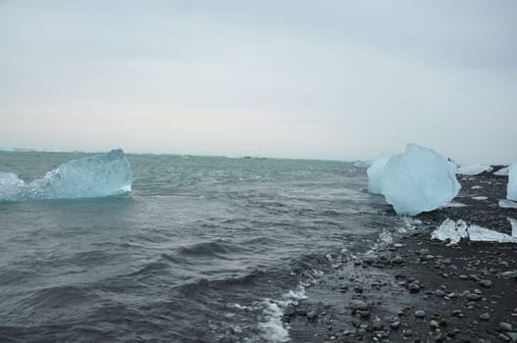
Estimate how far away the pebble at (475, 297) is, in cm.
592.6
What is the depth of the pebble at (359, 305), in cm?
559.0
